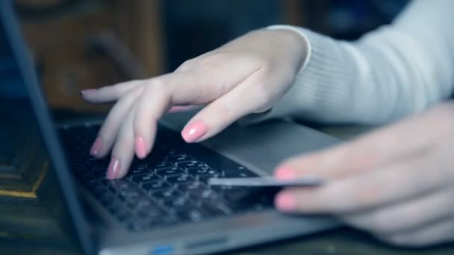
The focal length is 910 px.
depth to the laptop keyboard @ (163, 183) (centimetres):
48.7
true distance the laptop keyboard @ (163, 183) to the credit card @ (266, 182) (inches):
3.4
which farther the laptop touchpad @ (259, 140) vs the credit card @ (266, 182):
laptop touchpad
